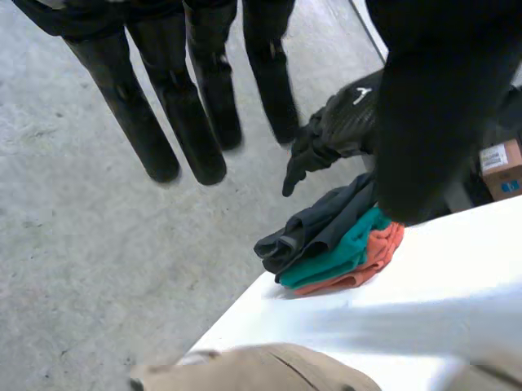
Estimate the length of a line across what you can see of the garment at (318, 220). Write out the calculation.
Real span ≈ 7.6 cm
Edges: (309, 207), (335, 246)
Apparent span = sqrt((335 - 309)^2 + (246 - 207)^2) = 47 px
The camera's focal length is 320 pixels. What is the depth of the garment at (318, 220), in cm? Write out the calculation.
Distance = focal length * real span / apparent span = 320 * 7.6 / 47 = 51.7 cm
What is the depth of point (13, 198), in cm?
59.1
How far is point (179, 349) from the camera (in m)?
0.703
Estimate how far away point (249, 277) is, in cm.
90.2
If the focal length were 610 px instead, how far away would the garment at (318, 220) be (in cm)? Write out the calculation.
Distance = focal length * real span / apparent span = 610 * 7.6 / 47 = 98.6 cm
